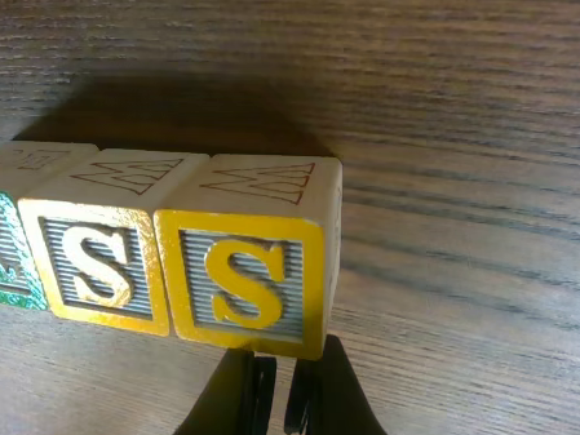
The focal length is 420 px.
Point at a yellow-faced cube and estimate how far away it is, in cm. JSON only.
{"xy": [248, 222], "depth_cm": 7.1}
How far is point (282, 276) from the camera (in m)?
0.073
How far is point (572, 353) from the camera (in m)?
0.099
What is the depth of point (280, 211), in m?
0.071
